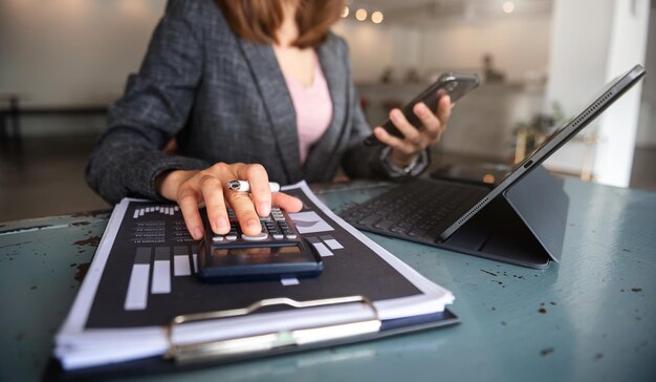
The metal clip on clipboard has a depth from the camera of 32 cm.
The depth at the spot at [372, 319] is 34 cm.
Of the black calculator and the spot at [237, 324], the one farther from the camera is the black calculator.
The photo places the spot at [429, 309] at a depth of 36 cm.
